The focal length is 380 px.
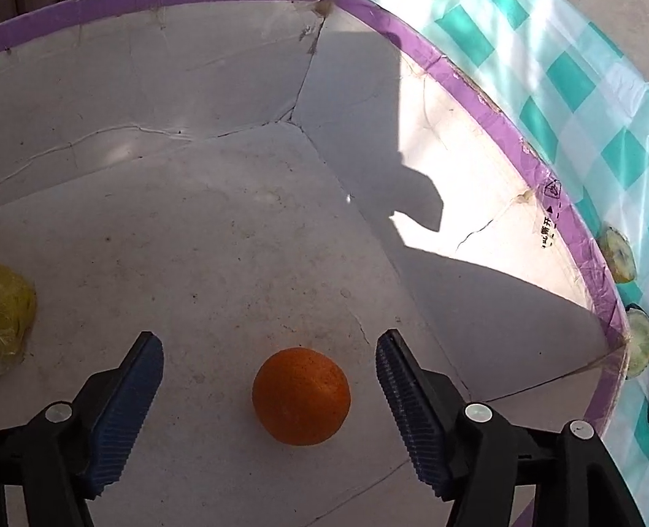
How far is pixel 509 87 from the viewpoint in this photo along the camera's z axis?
0.308 m

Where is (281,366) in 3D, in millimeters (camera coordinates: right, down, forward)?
(-18, 45, 159)

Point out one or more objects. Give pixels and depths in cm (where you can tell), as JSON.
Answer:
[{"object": "teal checked tablecloth", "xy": [638, 112]}, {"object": "orange", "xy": [300, 398], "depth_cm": 15.2}]

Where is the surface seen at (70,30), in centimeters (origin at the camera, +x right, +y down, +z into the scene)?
(-11.9, -11.3, 12.6)

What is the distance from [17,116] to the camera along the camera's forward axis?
5.57 inches

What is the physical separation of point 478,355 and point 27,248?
0.273m

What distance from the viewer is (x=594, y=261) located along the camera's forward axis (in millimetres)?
139

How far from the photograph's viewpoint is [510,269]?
17.9 centimetres

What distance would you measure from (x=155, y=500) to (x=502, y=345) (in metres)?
0.195

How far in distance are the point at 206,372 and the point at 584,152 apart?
439mm

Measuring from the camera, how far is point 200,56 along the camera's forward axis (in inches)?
7.25

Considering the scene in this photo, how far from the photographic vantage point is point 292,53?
0.699 feet

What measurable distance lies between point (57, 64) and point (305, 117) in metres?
0.173

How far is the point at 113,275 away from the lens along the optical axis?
0.186 metres

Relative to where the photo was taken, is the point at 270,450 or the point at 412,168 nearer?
the point at 270,450

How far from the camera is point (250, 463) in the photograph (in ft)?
0.548

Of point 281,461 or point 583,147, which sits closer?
point 281,461

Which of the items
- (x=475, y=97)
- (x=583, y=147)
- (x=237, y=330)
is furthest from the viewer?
(x=583, y=147)
